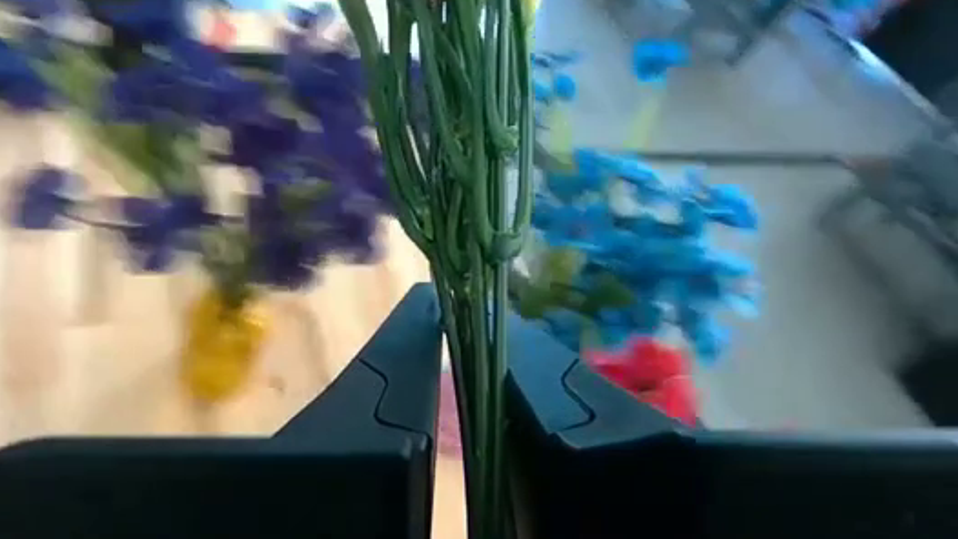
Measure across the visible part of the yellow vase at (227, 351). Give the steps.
True span ≈ 5.6 cm
Endpoints: (186, 336), (254, 361)
Apparent span = √((254 − 186)² + (361 − 336)²) = 72 px
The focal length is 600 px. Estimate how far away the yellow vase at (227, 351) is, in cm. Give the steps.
Distance = focal length × true span / apparent span = 600 × 5.6 / 72 = 46.7 cm
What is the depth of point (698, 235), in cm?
31.0
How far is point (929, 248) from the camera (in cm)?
240.7
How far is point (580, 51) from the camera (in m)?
3.004
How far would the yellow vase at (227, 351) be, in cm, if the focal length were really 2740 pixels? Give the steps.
Distance = focal length × true span / apparent span = 2740 × 5.6 / 72 = 213.1 cm
